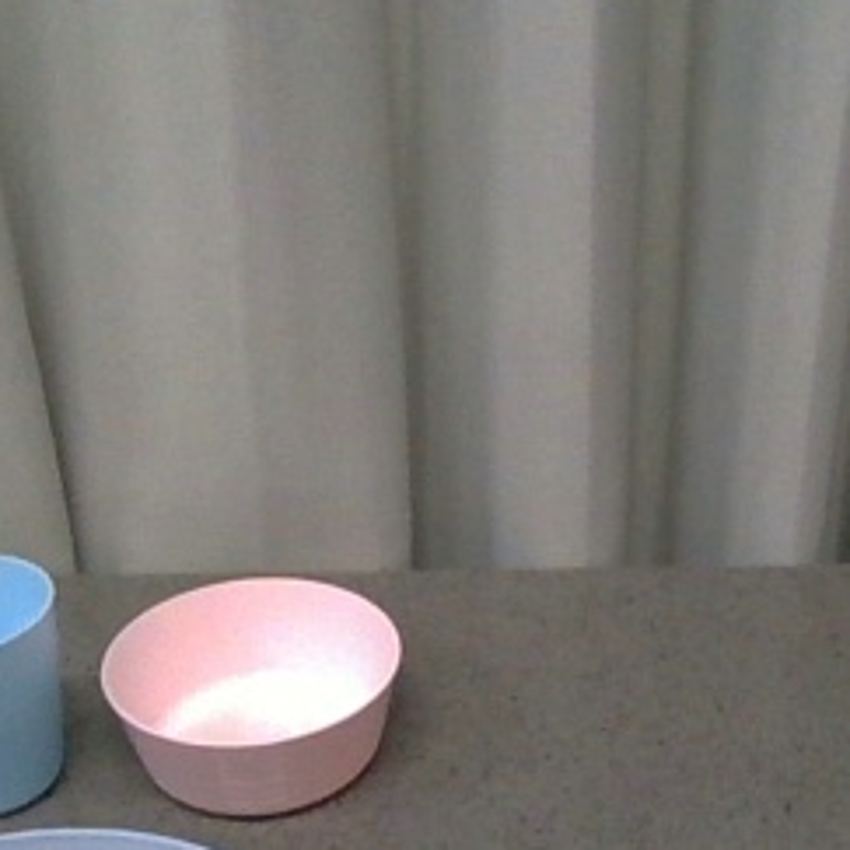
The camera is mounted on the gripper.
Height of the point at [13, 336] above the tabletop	0.129 m.
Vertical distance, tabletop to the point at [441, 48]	0.250 m.
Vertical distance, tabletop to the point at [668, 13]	0.262 m.
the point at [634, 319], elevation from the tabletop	0.125 m.
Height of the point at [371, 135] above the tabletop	0.215 m.
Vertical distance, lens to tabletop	0.339 m.
